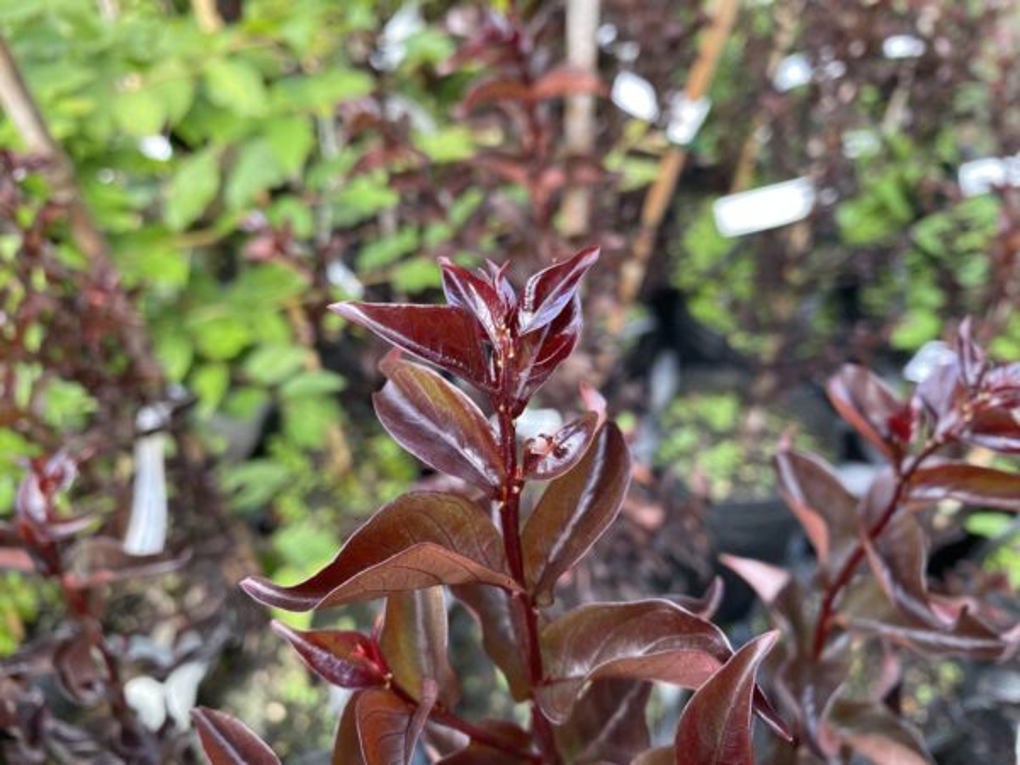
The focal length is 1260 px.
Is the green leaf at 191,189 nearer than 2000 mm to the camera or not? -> Yes
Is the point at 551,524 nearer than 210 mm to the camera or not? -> No
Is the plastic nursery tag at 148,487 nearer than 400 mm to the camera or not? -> No
